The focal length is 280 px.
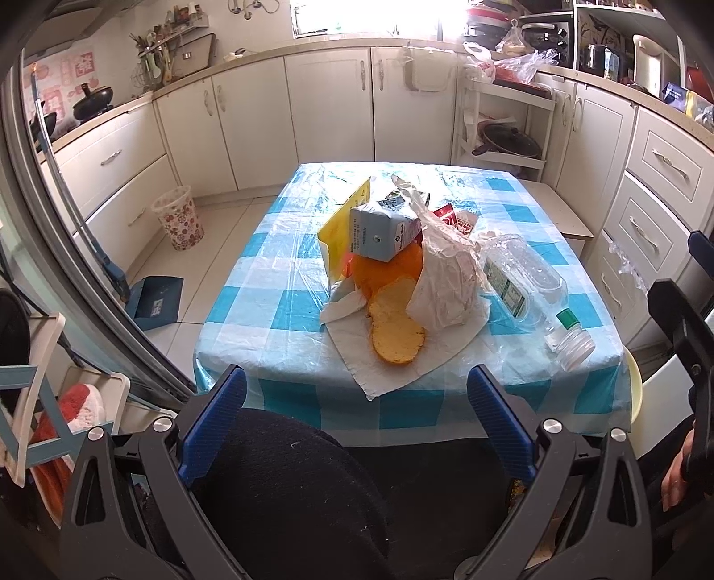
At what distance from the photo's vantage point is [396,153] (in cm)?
114.2

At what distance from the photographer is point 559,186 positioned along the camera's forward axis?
810 millimetres

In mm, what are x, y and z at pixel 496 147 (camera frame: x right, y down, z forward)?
(561, -563, 881)

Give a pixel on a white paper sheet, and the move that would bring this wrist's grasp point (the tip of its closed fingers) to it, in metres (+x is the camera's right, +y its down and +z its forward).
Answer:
(388, 366), offset (0.028, 0.030, 0.095)

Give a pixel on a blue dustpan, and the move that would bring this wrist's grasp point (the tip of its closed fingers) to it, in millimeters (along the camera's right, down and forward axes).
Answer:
(154, 304), offset (-785, 21, 735)

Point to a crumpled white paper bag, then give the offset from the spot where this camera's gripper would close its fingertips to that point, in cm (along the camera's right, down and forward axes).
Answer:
(446,281), offset (7.4, -4.1, 8.3)

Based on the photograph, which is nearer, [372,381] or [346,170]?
[372,381]

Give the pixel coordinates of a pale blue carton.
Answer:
(384, 232)

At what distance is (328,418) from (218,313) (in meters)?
0.163

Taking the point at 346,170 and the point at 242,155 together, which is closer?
the point at 346,170

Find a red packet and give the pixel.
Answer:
[455,221]

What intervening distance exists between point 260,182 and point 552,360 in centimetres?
141.6

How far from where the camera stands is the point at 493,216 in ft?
1.304

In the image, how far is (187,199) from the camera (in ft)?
3.291

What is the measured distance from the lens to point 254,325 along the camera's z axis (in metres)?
0.267

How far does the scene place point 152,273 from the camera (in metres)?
1.005

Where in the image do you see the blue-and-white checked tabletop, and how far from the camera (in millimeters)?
(268, 250), 356 millimeters

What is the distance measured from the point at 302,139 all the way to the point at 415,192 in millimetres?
1112

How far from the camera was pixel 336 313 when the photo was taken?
0.875 feet

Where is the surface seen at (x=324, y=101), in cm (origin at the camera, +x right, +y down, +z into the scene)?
(-13.5, -81.0, 98.1)

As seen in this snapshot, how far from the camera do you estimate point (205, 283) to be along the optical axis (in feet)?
3.102

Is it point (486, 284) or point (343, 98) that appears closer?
point (486, 284)

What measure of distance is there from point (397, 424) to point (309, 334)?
4.74 inches
